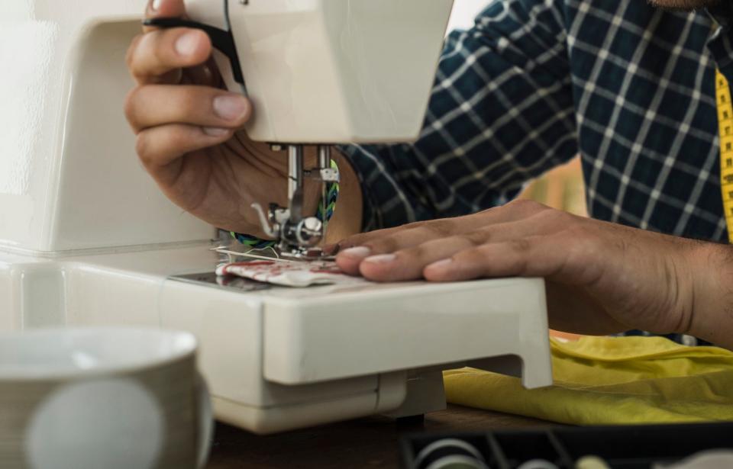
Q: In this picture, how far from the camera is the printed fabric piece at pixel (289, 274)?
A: Around 97.2cm.
